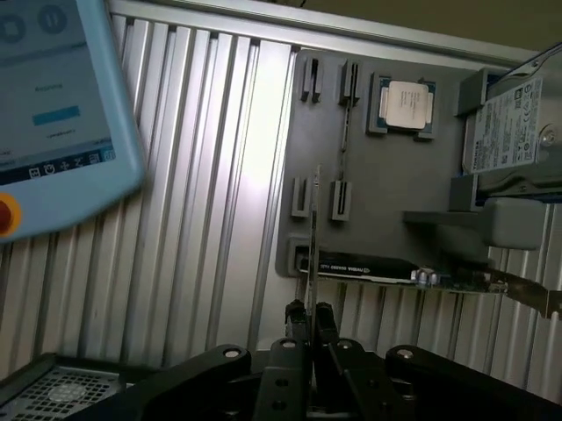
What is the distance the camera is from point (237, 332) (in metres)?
0.332

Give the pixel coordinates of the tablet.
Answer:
(61, 132)

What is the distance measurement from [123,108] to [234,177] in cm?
11.1

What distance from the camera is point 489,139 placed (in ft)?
0.939

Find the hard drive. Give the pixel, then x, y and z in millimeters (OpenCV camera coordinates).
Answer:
[508, 132], at (175, -63, 263)

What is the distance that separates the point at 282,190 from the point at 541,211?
202 mm

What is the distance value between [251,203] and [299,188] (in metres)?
0.049

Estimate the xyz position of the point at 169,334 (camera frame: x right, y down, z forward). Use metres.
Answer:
(-0.106, 0.114, 0.328)

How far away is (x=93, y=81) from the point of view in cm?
28.3

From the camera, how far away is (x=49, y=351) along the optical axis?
1.053ft

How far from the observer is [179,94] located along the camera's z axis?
327 millimetres

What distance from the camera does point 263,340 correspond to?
33.3cm

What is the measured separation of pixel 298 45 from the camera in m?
0.332

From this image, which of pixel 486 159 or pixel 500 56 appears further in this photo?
pixel 500 56

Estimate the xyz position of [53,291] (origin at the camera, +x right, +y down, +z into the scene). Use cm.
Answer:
(-21.4, 7.3, 32.2)

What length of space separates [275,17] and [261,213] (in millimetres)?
189

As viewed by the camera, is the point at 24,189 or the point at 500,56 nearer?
the point at 24,189

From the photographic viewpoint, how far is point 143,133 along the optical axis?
0.325 m

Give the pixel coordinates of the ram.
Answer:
(314, 228)

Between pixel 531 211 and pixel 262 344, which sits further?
pixel 262 344
